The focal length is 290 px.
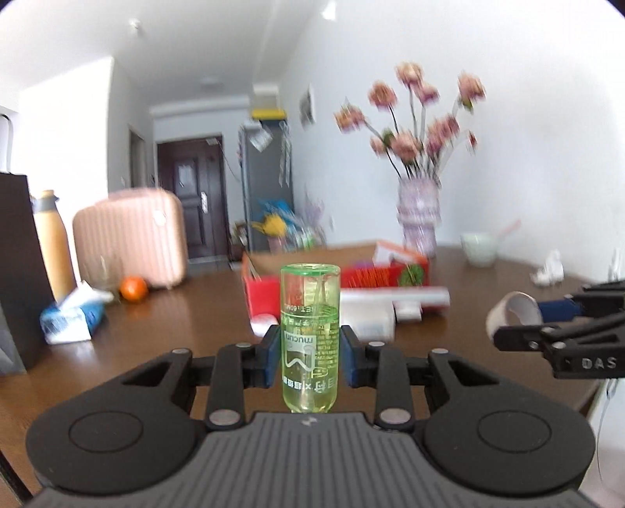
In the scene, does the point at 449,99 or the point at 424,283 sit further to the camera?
the point at 449,99

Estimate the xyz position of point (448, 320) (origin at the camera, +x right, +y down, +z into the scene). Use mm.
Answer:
(208, 90, 402)

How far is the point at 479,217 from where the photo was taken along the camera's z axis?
2.730ft

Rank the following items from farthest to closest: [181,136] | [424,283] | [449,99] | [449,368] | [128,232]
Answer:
1. [181,136]
2. [449,99]
3. [128,232]
4. [424,283]
5. [449,368]

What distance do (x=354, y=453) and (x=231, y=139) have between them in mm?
5110

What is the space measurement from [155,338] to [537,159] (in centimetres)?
94.7

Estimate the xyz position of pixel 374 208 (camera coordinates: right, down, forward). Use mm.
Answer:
(343, -287, 1555)

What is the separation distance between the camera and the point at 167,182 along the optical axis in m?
4.36

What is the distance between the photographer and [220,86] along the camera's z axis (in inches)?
137.77

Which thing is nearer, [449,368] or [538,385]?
[449,368]

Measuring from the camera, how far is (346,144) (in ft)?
5.82

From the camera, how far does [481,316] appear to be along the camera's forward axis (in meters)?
0.40

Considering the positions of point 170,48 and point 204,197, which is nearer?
point 170,48

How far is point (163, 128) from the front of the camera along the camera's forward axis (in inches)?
161.57

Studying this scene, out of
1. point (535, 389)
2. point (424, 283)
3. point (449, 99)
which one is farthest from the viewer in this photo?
point (449, 99)

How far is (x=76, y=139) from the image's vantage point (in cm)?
201.9

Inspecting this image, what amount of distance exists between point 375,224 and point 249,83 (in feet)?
10.78

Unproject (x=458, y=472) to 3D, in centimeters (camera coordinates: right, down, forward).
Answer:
(2.7, 3.9, 3.8)

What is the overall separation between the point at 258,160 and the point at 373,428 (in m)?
3.32

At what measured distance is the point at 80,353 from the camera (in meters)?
0.33

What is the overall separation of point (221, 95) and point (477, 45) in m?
4.18

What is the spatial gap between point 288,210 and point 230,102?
2.62 m

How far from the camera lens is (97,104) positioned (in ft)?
6.63
